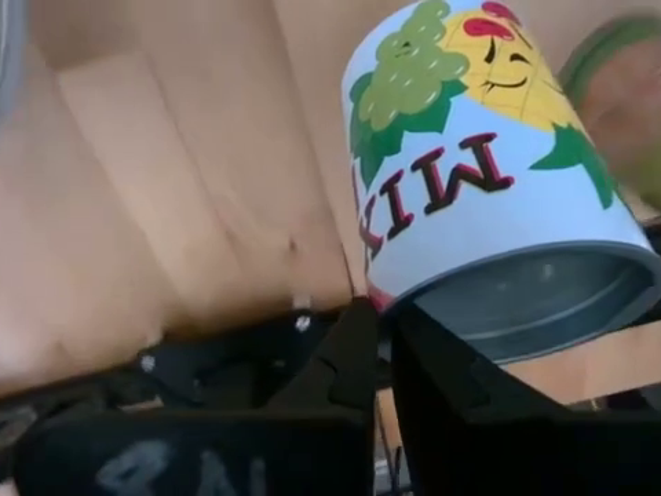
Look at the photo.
How far from the camera would you say the spot at pixel (389, 156) is in inches? Answer: 4.1 inches.
Let me know the depth of the spot at pixel (258, 342). Use inches. Answer: 11.4 inches.
Given the spot at pixel (565, 302) and the spot at pixel (479, 215), return the one farther from the camera. Answer: The spot at pixel (565, 302).
Find the distance between the spot at pixel (203, 138) and the camera. Use inches. Answer: 9.2 inches.
